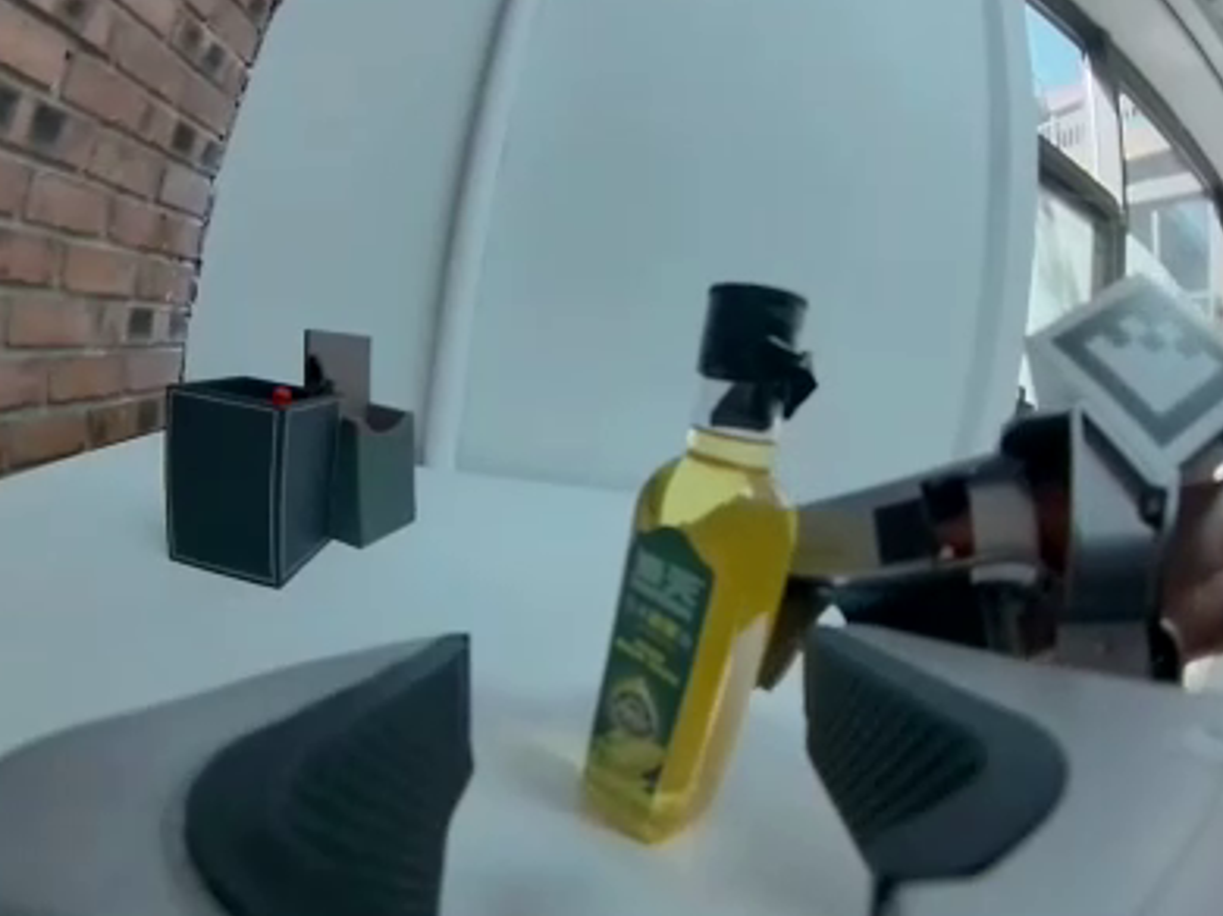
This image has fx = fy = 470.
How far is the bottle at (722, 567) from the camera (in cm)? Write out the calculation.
True span ≈ 4.8 cm
Endpoints: (627, 549), (784, 579)
Span in the image = sqrt((784 - 627)^2 + (579 - 549)^2) = 160 px
Distance from the camera = focal length * true span / span in the image = 470 * 4.8 / 160 = 14.1 cm
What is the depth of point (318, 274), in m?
0.545
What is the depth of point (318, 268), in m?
0.545
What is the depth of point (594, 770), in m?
0.150
